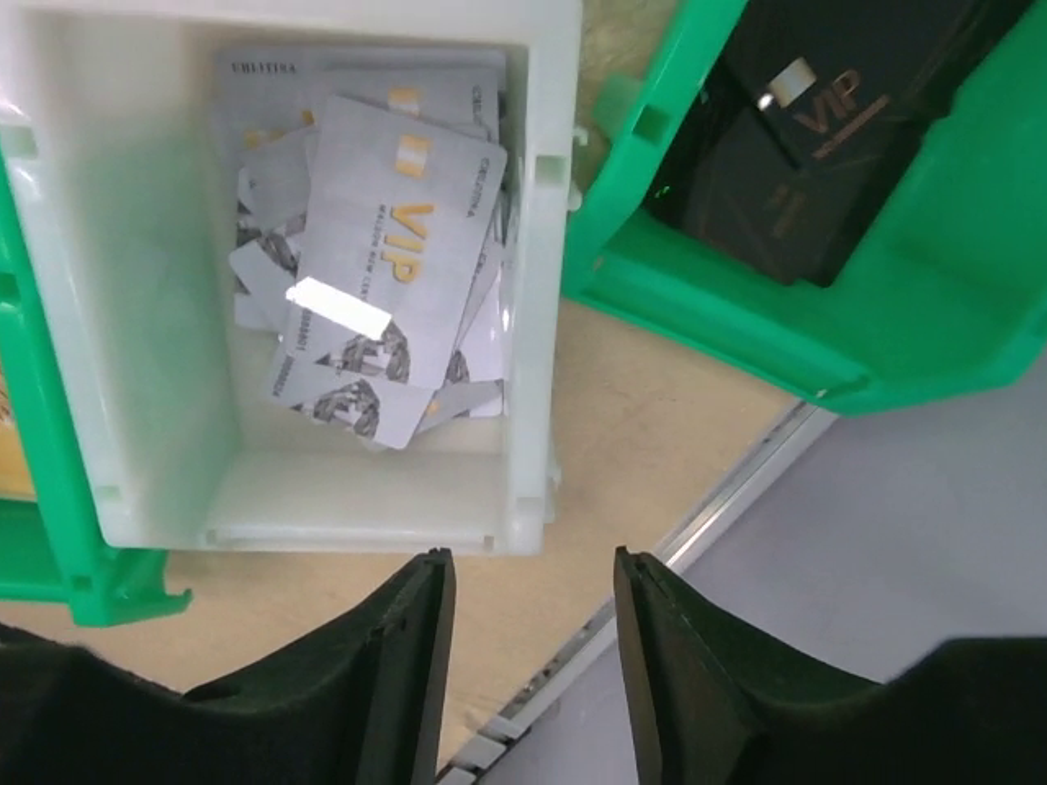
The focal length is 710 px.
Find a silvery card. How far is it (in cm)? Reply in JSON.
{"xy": [403, 179], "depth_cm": 21.6}
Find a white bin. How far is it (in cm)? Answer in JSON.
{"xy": [216, 473], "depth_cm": 24.6}
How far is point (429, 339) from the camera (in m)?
0.242
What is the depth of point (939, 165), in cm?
22.0
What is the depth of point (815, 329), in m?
0.224
